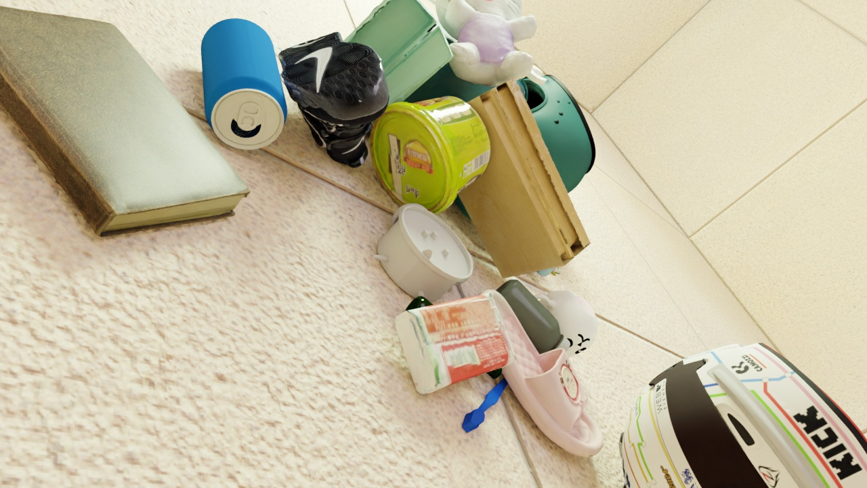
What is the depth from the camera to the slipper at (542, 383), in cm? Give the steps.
Opposite edges: (495, 290), (578, 456)
Real size across the line of sight ≈ 21.0 cm
Size in the image = √((578 - 495)² + (456 - 290)²) = 186 px
Focal length ≈ 620 px
Depth = focal length · real size / size in the image = 620 · 21.0 / 186 = 70.0 cm
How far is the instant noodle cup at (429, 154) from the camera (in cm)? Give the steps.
Opposite edges: (370, 152), (491, 152)
Real size across the line of sight ≈ 15.4 cm
Size in the image = 491 - 370 = 121 px
Depth = focal length · real size / size in the image = 620 · 15.4 / 121 = 78.9 cm
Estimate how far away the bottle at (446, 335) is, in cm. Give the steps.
Opposite edges: (404, 353), (501, 323)
Real size across the line of sight ≈ 10.7 cm
Size in the image = √((501 - 404)² + (353 - 323)²) = 102 px
Depth = focal length · real size / size in the image = 620 · 10.7 / 102 = 65.0 cm
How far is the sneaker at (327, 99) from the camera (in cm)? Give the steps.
Opposite edges: (338, 32), (339, 163)
Real size across the line of sight ≈ 15.0 cm
Size in the image = √((339 - 338)² + (163 - 32)²) = 131 px
Depth = focal length · real size / size in the image = 620 · 15.0 / 131 = 71.0 cm
